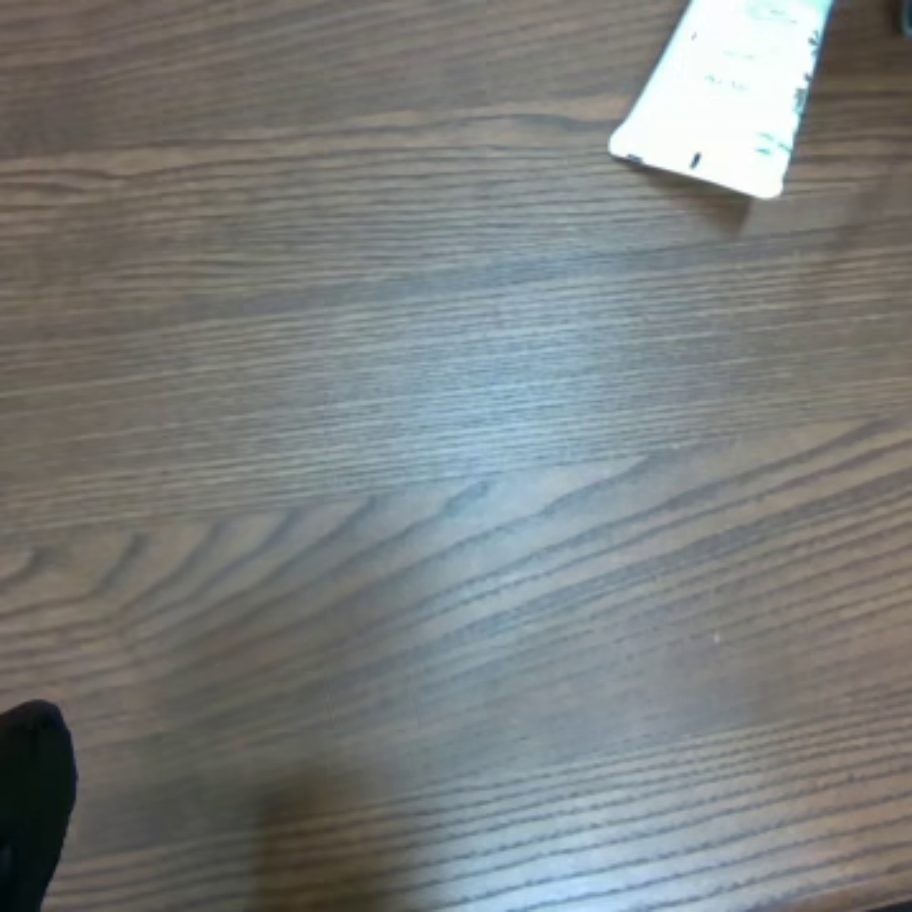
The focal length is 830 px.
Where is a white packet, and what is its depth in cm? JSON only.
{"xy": [708, 127], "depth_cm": 36.0}
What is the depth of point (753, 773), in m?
0.350
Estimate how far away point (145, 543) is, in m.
0.331
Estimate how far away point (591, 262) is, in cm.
36.2
